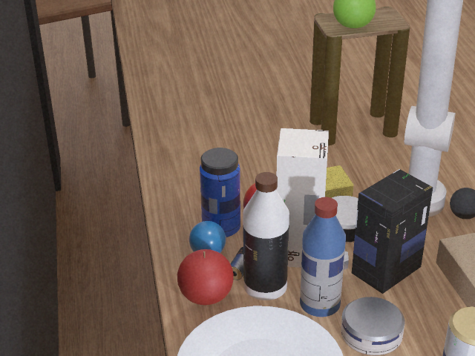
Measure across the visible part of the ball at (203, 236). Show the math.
Real size: about 5.4 cm
Endpoints: (189, 236), (225, 237)
Apparent size = sqrt((225 - 189)^2 + (237 - 236)^2) = 36 px
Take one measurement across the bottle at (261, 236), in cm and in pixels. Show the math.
Real size: about 6.2 cm
Endpoints: (243, 236), (288, 236)
Apparent size = 288 - 243 = 45 px
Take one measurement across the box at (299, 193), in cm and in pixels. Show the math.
Real size: about 21.4 cm
Endpoints: (296, 266), (303, 129)
Apparent size = sqrt((303 - 296)^2 + (266 - 129)^2) = 137 px
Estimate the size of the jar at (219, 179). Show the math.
Real size: about 12.5 cm
Endpoints: (218, 147), (221, 227)
Apparent size = sqrt((221 - 218)^2 + (227 - 147)^2) = 80 px
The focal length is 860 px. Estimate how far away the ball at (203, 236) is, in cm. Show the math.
Distance from the camera = focal length * real size / apparent size = 860 * 5.4 / 36 = 129.0 cm
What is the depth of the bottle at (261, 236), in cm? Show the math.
Distance from the camera = focal length * real size / apparent size = 860 * 6.2 / 45 = 118.5 cm
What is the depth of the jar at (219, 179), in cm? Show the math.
Distance from the camera = focal length * real size / apparent size = 860 * 12.5 / 80 = 134.4 cm
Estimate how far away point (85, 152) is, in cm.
280.4
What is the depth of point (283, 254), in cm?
121.1
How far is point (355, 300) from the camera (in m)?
1.195
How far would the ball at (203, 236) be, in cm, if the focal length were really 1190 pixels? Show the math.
Distance from the camera = focal length * real size / apparent size = 1190 * 5.4 / 36 = 178.5 cm
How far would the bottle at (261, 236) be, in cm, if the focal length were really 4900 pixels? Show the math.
Distance from the camera = focal length * real size / apparent size = 4900 * 6.2 / 45 = 675.1 cm
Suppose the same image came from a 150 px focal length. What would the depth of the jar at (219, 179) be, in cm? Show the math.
Distance from the camera = focal length * real size / apparent size = 150 * 12.5 / 80 = 23.4 cm
